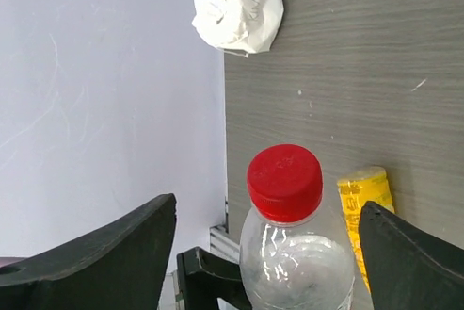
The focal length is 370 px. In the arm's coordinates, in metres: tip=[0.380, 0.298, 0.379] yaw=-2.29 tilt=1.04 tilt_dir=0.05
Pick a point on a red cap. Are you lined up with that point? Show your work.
Red cap: at (284, 179)
Spot straight below the gripper: (265, 205)
Gap right in the image ≈ 0.003 m
Gap up in the image ≈ 0.010 m
Image right, in the arm's axes = (cos(yaw), sin(yaw)) = (cos(-2.29), sin(-2.29)) = (-0.659, -0.752)
Image up, in the arm's axes = (-sin(yaw), cos(yaw)) = (0.752, -0.659)
Move = gap right · image right + gap up · image up = 0.003 · (-0.659, -0.752) + 0.010 · (0.752, -0.659) = (0.006, -0.009) m
New position = tip + move = (0.380, 0.298) + (0.006, -0.009) = (0.386, 0.289) m
Length of the move = √(0.006² + (-0.009)²) = 0.011 m
Lined up (within 0.02 m)? 0.011 < 0.02, so yes
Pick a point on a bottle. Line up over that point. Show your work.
Bottle: at (296, 259)
Spot straight below the gripper: (265, 205)
Gap right in the image ≈ -0.009 m, after correcting for the viewing angle (in raw pixels, the point is right of the landing spot)
Gap up in the image ≈ -0.036 m
Image right, in the arm's axes = (cos(yaw), sin(yaw)) = (cos(-2.29), sin(-2.29)) = (-0.659, -0.752)
Image up, in the arm's axes = (-sin(yaw), cos(yaw)) = (0.752, -0.659)
Move = gap right · image right + gap up · image up = -0.009 · (-0.659, -0.752) + (-0.036) · (0.752, -0.659) = (-0.021, 0.030) m
New position = tip + move = (0.380, 0.298) + (-0.021, 0.030) = (0.359, 0.328) m
Length of the move = √((-0.021)² + 0.030²) = 0.037 m
Lined up already (within 0.02 m)? 0.037 ≥ 0.02, so no
